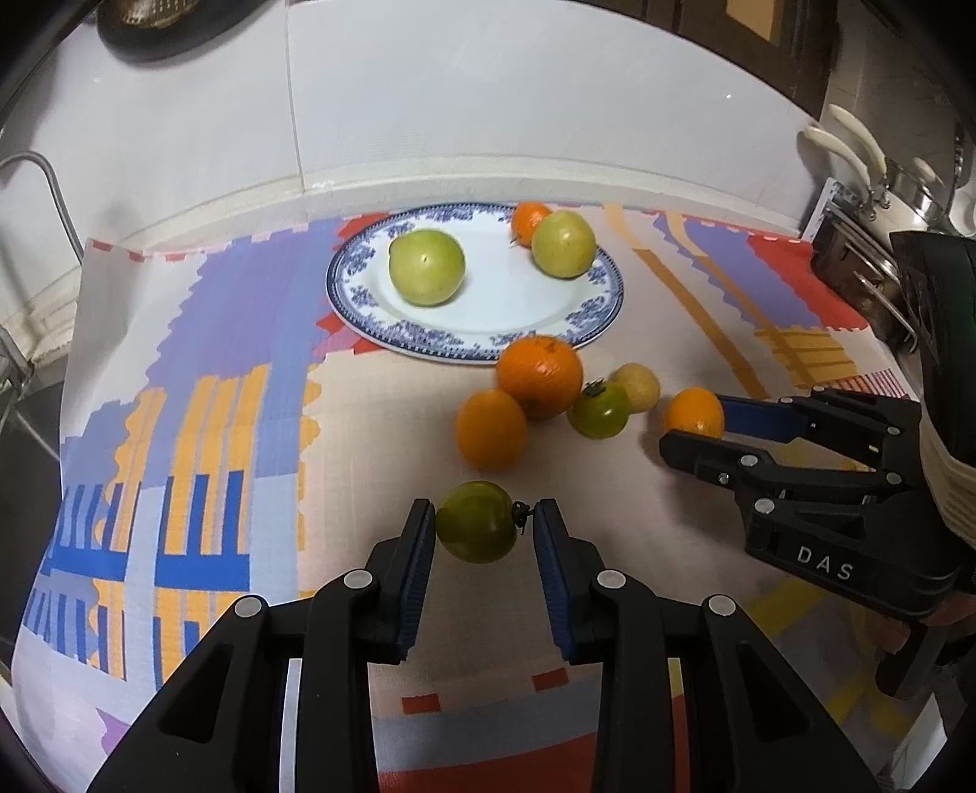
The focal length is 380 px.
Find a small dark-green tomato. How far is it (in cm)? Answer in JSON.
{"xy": [476, 530], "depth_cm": 11.3}
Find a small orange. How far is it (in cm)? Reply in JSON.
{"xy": [527, 219], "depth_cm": 27.3}
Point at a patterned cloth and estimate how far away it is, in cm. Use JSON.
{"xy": [201, 396], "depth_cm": 18.9}
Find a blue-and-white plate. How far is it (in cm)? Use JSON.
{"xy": [351, 293], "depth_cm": 23.3}
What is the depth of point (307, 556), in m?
0.141
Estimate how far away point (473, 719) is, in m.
0.106
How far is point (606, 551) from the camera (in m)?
0.151
